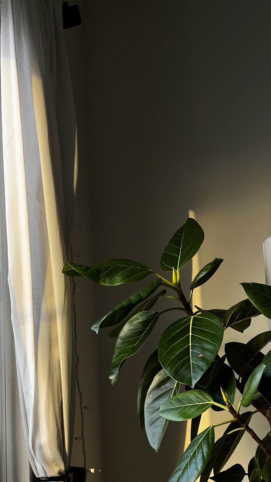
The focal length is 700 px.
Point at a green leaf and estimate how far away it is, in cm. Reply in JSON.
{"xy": [109, 272], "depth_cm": 142.0}
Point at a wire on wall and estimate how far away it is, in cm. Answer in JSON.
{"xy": [76, 366], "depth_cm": 173.1}
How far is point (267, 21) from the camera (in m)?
2.23
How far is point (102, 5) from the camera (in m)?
2.37
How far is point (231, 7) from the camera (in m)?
2.27
